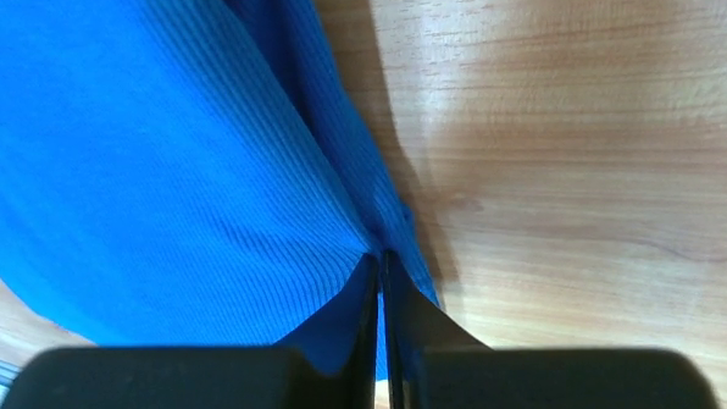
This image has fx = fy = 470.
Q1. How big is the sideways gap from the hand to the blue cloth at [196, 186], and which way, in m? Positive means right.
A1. -0.051

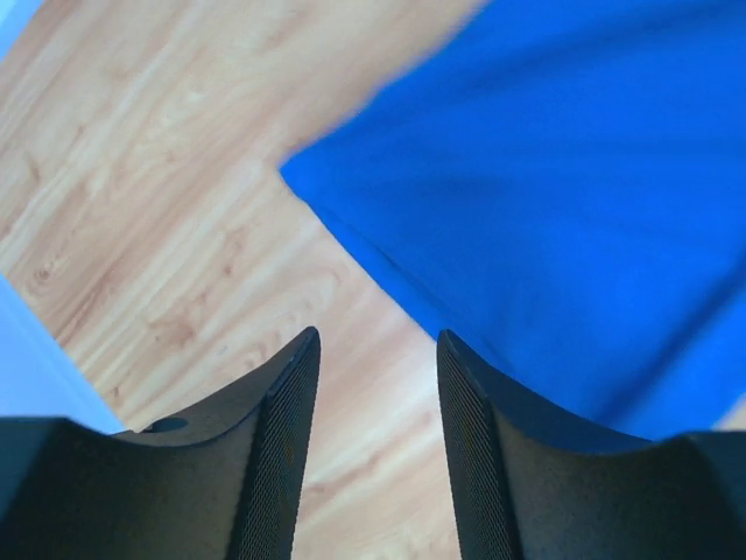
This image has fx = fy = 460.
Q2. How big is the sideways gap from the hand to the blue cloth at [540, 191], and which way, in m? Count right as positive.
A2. 0.106

